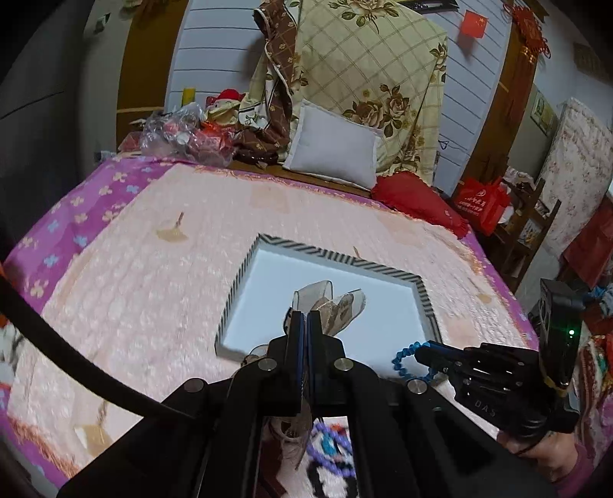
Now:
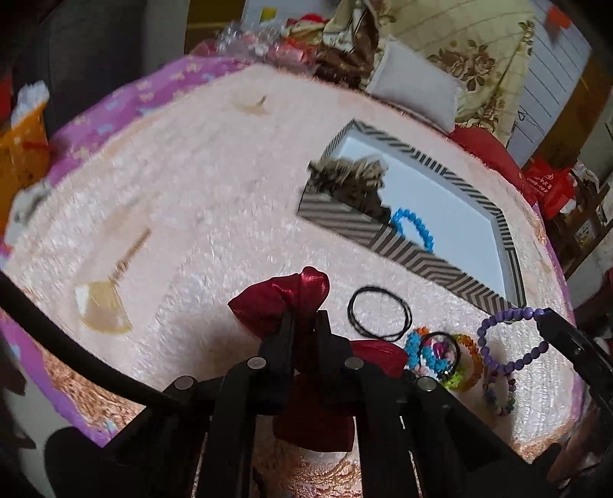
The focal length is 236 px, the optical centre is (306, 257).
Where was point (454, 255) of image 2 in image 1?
[367, 347]
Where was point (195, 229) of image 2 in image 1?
[144, 380]
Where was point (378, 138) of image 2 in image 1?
[285, 246]
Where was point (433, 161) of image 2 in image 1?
[342, 255]
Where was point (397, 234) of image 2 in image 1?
hidden
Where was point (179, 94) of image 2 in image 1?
[108, 217]
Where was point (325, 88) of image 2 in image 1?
[239, 183]
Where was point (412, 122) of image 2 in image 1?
[327, 199]
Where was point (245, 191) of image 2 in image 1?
[174, 342]
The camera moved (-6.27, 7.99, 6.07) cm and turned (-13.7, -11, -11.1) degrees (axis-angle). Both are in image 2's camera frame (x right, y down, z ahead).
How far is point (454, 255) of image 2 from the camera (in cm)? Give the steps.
Same point in image 1: (367, 347)
Lens distortion: too large to triangulate
Estimated depth ≈ 26.9 cm
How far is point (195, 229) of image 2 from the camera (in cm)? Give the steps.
Same point in image 1: (144, 380)
Lens distortion: too large to triangulate
Estimated depth ≈ 19.7 cm
